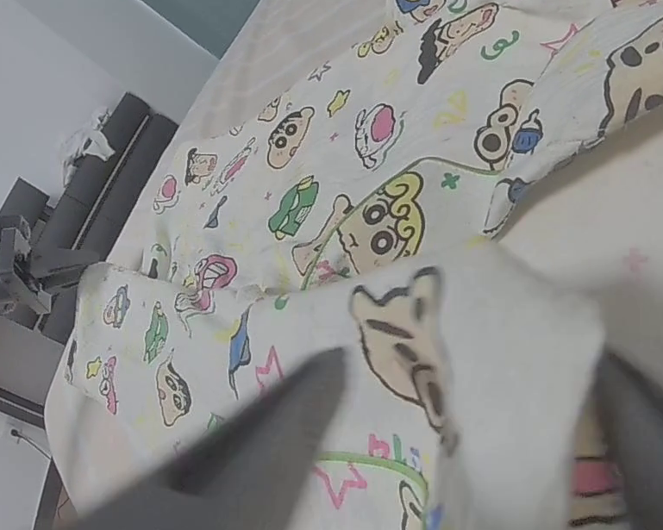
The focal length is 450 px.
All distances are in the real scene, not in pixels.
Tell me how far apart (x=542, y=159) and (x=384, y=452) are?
103mm

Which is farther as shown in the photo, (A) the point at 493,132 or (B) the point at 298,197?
(B) the point at 298,197

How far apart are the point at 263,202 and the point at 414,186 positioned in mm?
190

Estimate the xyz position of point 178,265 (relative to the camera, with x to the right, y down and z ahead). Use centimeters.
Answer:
(-13.4, 0.5, 40.7)

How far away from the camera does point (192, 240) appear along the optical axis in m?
0.427

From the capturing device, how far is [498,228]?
15.4 cm

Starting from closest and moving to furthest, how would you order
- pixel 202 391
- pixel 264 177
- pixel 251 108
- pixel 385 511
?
pixel 385 511 < pixel 202 391 < pixel 264 177 < pixel 251 108

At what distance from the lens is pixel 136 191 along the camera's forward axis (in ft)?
7.030

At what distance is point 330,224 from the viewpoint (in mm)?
259

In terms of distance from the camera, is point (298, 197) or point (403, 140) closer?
point (403, 140)

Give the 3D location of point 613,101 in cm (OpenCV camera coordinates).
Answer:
(7.8, -4.2, 10.2)

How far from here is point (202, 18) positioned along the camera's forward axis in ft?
7.069

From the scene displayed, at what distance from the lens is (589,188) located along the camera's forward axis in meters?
0.128

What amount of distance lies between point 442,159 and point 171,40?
8.280 ft

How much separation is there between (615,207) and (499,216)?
40mm

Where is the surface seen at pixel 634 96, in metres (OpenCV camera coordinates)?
(0.082, -0.042, 0.096)

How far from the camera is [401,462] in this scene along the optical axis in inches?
5.12

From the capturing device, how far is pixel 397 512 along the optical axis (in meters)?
0.128

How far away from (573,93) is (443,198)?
6.9cm

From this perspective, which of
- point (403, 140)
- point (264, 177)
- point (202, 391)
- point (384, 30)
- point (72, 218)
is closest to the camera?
point (403, 140)

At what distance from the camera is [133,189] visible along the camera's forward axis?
2141 mm

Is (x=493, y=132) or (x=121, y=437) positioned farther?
(x=121, y=437)

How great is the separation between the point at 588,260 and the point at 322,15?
1.575 ft
